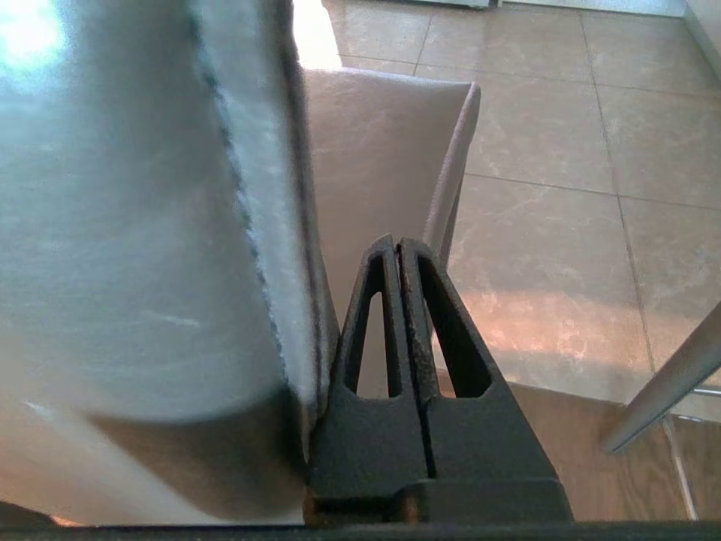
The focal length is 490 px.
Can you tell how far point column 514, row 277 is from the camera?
~108.0 cm
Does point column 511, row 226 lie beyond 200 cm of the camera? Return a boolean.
false
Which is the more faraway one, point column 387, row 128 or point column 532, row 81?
point column 532, row 81
